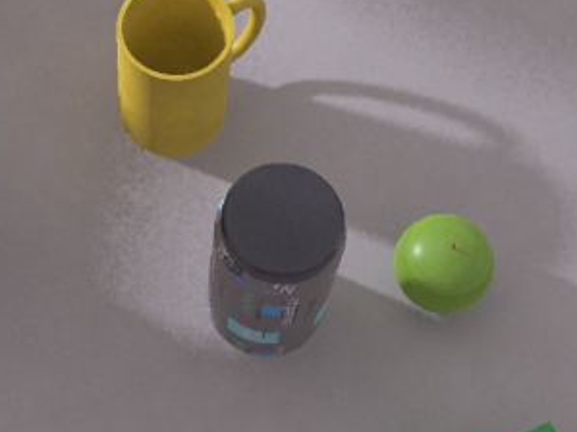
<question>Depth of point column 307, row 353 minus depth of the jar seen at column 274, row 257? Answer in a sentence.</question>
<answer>Along the viewing axis, point column 307, row 353 lies beyond the jar seen at column 274, row 257 by 135 mm.</answer>
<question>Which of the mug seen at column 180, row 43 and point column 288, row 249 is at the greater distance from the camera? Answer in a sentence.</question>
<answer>Comparing the mug seen at column 180, row 43 with point column 288, row 249, the object at greater depth is the mug seen at column 180, row 43.</answer>
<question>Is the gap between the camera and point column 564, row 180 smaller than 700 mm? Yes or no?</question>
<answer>no</answer>
